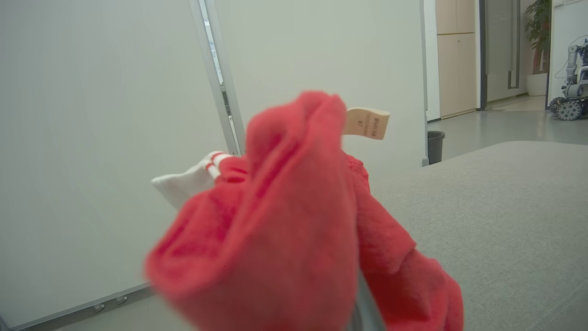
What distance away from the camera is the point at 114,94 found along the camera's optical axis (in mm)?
742

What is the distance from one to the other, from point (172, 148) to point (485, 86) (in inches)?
179.55

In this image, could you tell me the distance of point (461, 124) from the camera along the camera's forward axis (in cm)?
299.6

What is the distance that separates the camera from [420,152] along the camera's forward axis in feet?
4.08

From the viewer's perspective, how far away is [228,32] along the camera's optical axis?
2.713 feet

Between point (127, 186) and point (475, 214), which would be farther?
point (127, 186)

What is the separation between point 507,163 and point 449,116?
3.43m

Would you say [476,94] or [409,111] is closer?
[409,111]

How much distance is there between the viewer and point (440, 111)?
3.35 m

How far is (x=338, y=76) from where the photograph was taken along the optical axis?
1.00 m

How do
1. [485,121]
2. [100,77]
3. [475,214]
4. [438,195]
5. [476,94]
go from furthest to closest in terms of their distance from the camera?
[476,94], [485,121], [100,77], [438,195], [475,214]

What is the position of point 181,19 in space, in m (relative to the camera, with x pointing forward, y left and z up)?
(0.771, 0.392, 0.511)

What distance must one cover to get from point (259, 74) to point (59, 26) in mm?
649

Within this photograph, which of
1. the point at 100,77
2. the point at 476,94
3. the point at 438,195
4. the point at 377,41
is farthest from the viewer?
the point at 476,94

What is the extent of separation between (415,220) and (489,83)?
4376mm

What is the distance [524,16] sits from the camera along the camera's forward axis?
3.38 meters

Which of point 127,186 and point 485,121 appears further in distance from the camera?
point 485,121

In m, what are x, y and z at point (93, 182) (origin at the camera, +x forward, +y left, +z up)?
(0.765, 0.700, -0.064)

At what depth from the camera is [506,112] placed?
3135 mm

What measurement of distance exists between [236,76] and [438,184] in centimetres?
76.9

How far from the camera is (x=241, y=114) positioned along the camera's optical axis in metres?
0.90

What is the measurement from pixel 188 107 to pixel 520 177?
3.362 feet

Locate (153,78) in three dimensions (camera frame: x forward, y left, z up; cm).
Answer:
(77.5, 48.9, 30.2)
